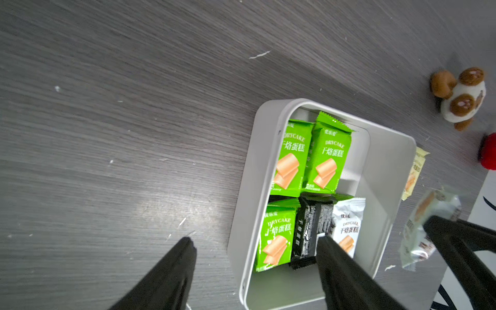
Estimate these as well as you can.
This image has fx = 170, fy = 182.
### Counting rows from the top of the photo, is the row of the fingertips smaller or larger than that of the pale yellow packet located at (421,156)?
Larger

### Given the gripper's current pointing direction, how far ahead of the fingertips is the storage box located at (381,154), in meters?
0.143

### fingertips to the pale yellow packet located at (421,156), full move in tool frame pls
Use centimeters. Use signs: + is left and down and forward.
(-28.5, 5.0, 19.0)

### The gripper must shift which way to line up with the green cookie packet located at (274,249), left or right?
right

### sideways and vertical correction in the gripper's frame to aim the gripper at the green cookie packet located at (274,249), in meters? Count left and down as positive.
(-0.025, 0.072)

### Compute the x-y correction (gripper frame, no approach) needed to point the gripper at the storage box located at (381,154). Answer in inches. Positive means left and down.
(-7.0, 0.8)

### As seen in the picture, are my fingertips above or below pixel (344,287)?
Above

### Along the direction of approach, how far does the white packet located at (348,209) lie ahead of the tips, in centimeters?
10.0

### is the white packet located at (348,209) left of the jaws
No

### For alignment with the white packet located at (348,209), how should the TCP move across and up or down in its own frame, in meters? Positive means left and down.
(-0.123, 0.071)

